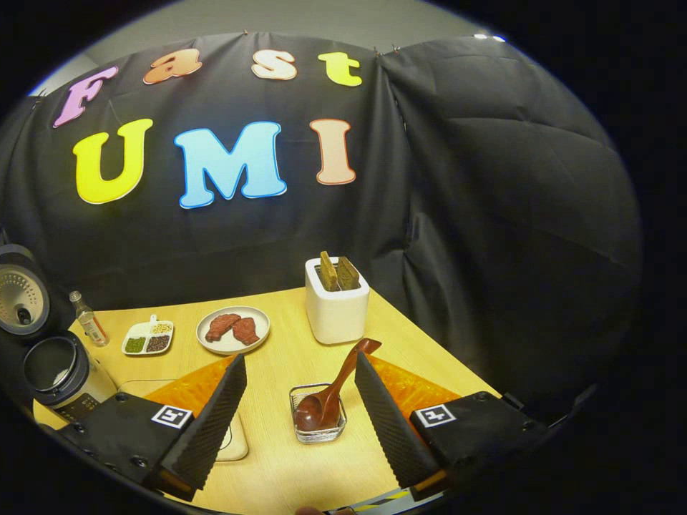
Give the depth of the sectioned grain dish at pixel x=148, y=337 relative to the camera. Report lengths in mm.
About 417 millimeters

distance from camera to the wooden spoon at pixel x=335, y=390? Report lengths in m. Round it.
About 0.28 meters

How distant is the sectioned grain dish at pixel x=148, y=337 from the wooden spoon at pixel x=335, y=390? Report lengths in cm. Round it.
About 54 centimeters

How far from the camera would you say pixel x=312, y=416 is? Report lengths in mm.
About 255 millimeters

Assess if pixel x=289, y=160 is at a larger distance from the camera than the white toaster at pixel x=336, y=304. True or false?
True

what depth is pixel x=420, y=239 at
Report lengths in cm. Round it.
About 95 centimeters

